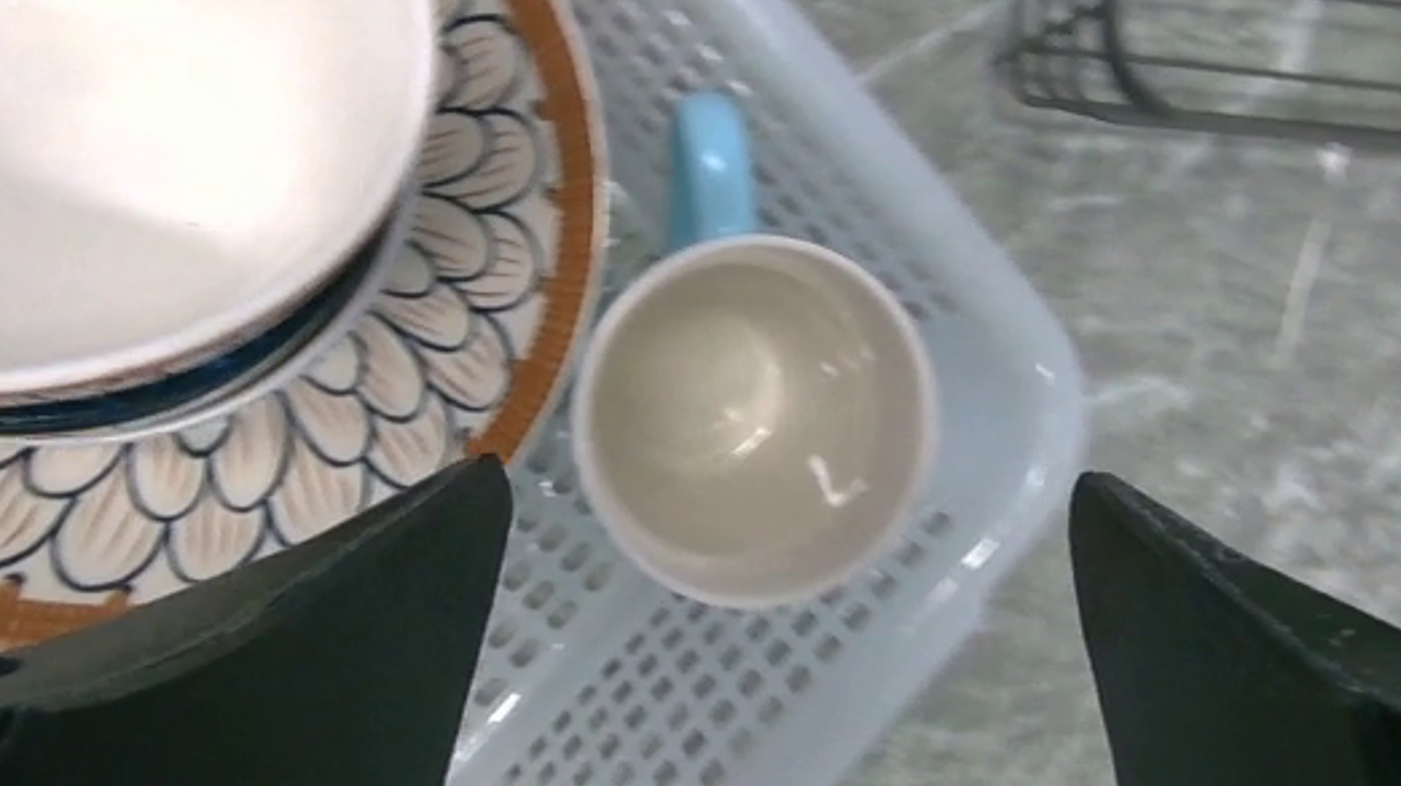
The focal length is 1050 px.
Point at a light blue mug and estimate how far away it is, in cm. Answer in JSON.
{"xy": [758, 403], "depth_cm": 27.1}
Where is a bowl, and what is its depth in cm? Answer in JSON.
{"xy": [202, 1], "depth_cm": 18.4}
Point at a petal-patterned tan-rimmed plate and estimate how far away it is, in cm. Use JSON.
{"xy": [89, 532], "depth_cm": 23.9}
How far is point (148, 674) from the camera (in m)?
0.074
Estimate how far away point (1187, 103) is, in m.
0.382
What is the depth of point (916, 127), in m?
0.355
